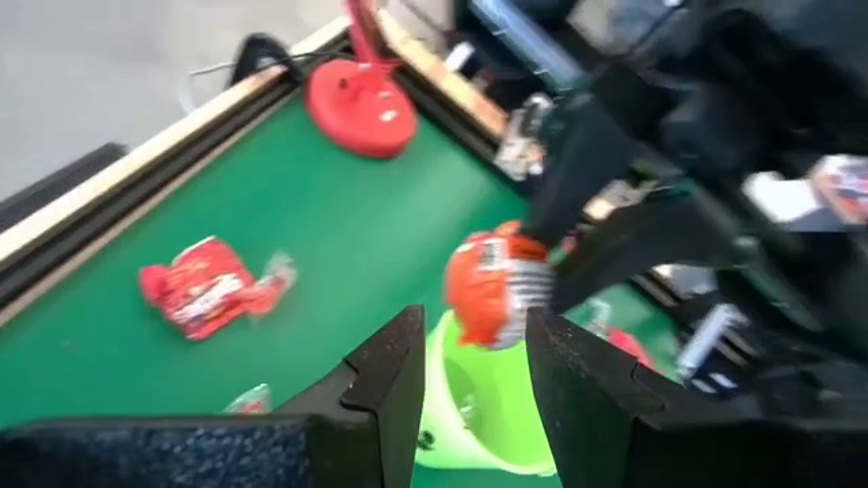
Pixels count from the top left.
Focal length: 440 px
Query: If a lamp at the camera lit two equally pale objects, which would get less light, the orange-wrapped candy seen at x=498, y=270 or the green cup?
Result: the green cup
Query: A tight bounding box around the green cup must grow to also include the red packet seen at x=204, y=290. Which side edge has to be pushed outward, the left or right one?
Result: left
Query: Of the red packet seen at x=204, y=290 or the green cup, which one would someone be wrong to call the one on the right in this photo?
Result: the red packet
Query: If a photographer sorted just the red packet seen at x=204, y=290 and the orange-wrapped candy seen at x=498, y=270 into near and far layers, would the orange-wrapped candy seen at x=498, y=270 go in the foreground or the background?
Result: the foreground
